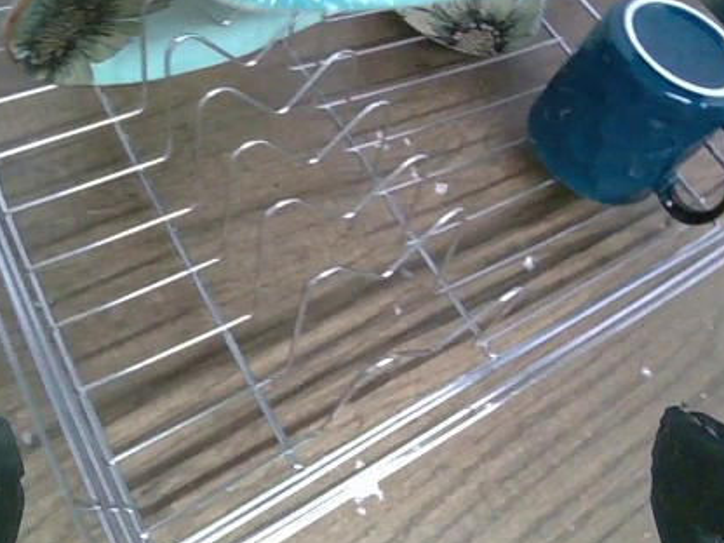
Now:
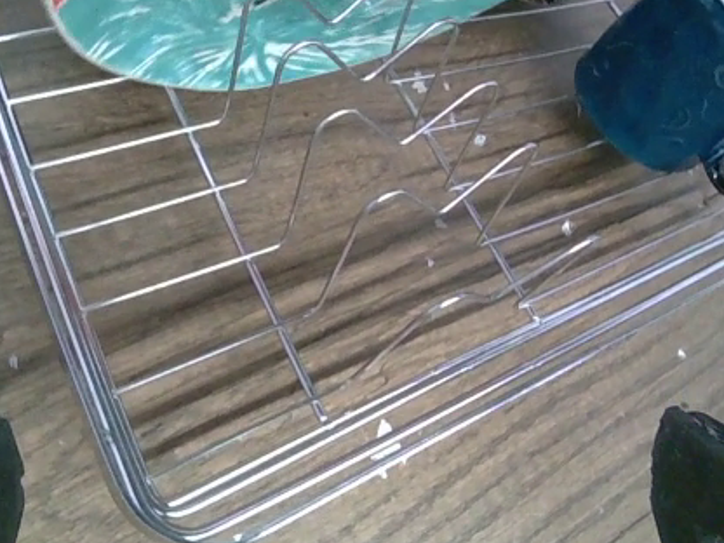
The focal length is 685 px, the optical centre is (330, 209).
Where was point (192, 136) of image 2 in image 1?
[169, 223]
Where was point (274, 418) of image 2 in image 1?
[259, 467]
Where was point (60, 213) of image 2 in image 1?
[59, 302]
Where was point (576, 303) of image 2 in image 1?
[537, 334]
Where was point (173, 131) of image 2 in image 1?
[153, 220]
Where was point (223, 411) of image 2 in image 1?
[213, 466]
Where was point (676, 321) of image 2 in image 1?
[640, 341]
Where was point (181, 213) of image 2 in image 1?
[166, 290]
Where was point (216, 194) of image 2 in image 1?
[193, 274]
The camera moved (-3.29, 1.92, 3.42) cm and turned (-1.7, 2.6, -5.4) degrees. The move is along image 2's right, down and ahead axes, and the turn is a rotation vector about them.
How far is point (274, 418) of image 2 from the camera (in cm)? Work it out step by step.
Match in image 1: (259, 467)
Lens distortion: small
With the camera's turn undone = (259, 467) rotated by (1.7, -2.6, 5.4) degrees = (205, 436)
Parallax in x = 205 - 274 = -69 px
Pixels from centre = 205 - 330 = -125 px
Depth = (focal length * move right - pixels from centre * move ahead) / parallax = (685 * (-3.29) - (-125) * 3.42) / (-69) = (-2253.65 - (-427.5)) / (-69) = -1826.15 / (-69) = 26.5 cm
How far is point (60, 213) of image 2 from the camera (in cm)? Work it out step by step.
Match in image 1: (59, 302)
Lens distortion: small
With the camera's turn undone = (59, 302) rotated by (1.7, -2.6, 5.4) degrees = (17, 255)
Parallax in x = 17 - 60 = -43 px
Pixels from centre = 17 - 330 = -313 px
Depth = (focal length * move right - pixels from centre * move ahead) / parallax = (685 * (-3.29) - (-313) * 3.42) / (-43) = (-2253.65 - (-1070.46)) / (-43) = -1183.19 / (-43) = 27.5 cm
